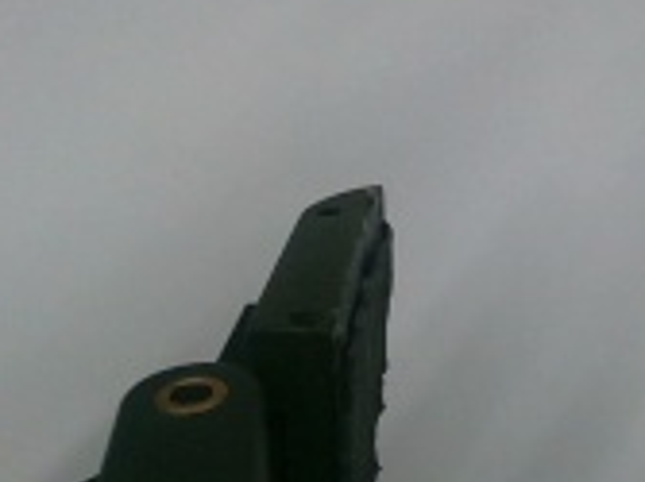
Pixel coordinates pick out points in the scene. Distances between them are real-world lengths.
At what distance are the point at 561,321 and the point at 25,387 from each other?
107 millimetres

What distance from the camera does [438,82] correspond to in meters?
0.203

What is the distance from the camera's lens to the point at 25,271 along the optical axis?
18.5 centimetres

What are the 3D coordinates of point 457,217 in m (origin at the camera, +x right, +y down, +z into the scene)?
(0.031, -0.005, 0.185)

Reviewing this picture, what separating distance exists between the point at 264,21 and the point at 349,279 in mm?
143

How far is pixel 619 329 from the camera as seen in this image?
0.171 meters

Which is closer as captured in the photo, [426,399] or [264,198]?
[426,399]

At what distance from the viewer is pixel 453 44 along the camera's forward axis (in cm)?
20.9

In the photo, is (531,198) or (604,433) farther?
(531,198)

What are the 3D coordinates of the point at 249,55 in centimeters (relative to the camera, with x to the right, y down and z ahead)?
(-1.7, -4.6, 20.9)

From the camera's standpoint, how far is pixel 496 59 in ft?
0.676

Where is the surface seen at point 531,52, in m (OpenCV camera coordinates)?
(0.054, -0.049, 0.207)

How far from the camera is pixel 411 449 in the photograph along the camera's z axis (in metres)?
0.162

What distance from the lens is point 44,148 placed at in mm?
199

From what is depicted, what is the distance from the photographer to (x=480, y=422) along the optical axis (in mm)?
164

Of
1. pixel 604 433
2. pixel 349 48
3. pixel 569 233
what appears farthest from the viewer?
pixel 349 48

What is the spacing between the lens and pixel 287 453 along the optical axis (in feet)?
0.260

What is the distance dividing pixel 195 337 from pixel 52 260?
0.117 feet

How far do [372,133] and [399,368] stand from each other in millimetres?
58

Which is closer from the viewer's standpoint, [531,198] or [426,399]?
[426,399]

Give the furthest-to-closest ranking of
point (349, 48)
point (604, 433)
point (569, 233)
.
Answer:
point (349, 48) > point (569, 233) > point (604, 433)

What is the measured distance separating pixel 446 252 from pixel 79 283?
0.077m

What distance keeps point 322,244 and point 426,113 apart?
0.377 feet
